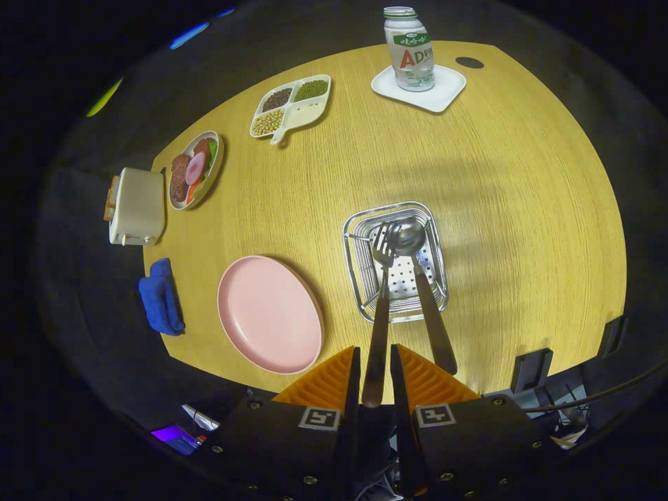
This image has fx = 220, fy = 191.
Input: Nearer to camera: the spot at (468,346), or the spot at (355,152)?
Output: The spot at (468,346)
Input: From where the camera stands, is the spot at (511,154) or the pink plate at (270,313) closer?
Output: The spot at (511,154)
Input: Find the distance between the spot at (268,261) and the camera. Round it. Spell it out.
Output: Thirty-two centimetres
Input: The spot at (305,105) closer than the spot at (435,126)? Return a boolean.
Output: False
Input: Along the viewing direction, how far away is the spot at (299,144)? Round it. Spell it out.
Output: Thirty-three centimetres
